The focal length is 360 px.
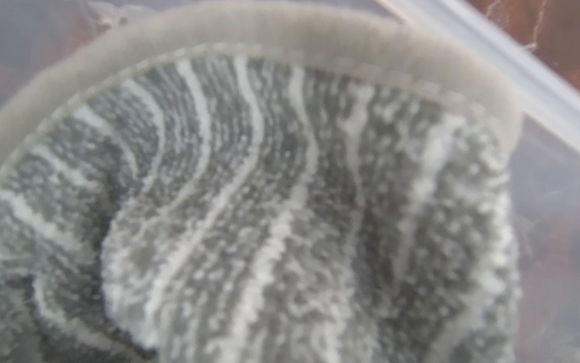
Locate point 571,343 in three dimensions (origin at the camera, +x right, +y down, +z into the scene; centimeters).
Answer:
(12.9, 7.0, 16.4)

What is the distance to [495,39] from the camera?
0.165 m

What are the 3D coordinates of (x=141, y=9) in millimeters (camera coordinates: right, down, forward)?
(-48, -50, 122)

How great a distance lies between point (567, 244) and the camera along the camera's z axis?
168 mm

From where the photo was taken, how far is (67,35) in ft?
0.375

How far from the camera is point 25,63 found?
4.32 inches

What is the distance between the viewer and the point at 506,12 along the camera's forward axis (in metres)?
0.168

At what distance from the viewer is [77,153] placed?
0.231 ft

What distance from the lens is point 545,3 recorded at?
17.5 cm

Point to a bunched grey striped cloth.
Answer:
(249, 254)

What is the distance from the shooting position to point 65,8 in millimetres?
115
